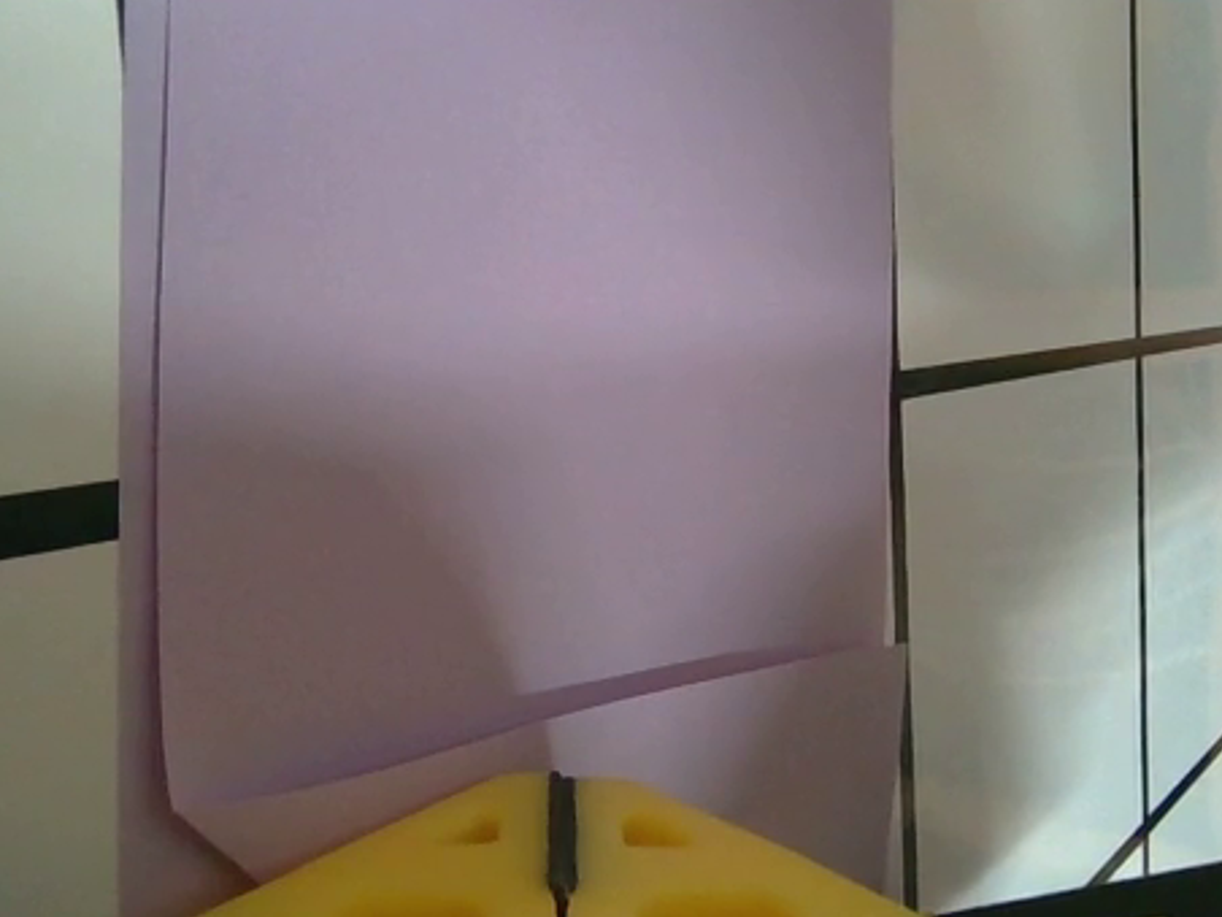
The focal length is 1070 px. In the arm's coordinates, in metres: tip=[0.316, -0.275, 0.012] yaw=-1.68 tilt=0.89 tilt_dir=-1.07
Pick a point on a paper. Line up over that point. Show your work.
Paper: at (506, 347)
Spot straight below the gripper: (518, 816)
Offset right in the image ≈ -0.002 m
Offset up in the image ≈ 0.043 m
Image right, in the arm's axes = (cos(yaw), sin(yaw)) = (cos(-1.68), sin(-1.68)) = (-0.109, -0.994)
Image up, in the arm's axes = (-sin(yaw), cos(yaw)) = (0.994, -0.109)
Move = offset right × image right + offset up × image up = -0.002 × (-0.109, -0.994) + 0.043 × (0.994, -0.109) = (0.043, -0.003) m
New position = tip + move = (0.316, -0.275) + (0.043, -0.003) = (0.359, -0.278) m
Distance to move = √(0.043² + (-0.003)²) = 0.043 m
Lined up before the move (within 0.02 m)? 0.043 ≥ 0.02, so no
